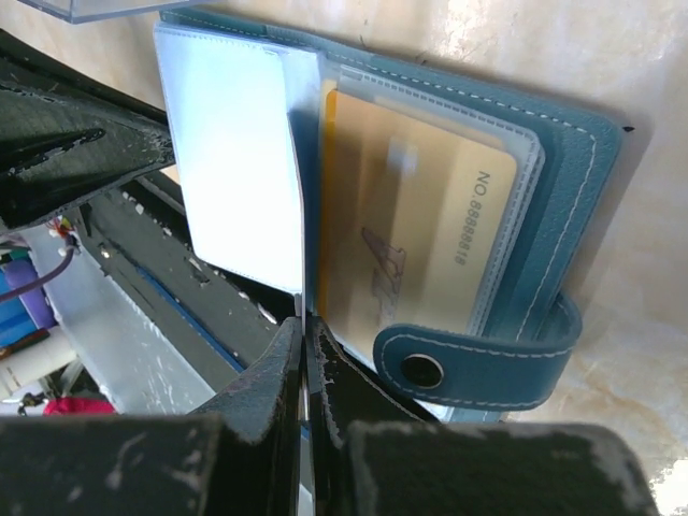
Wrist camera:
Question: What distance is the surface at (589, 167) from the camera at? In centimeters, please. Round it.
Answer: 9

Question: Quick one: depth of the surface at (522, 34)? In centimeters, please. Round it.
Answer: 9

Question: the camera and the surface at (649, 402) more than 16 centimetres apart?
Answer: Nope.

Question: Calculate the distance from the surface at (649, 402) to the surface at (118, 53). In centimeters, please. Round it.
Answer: 25

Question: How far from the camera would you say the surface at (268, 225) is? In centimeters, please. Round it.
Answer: 17

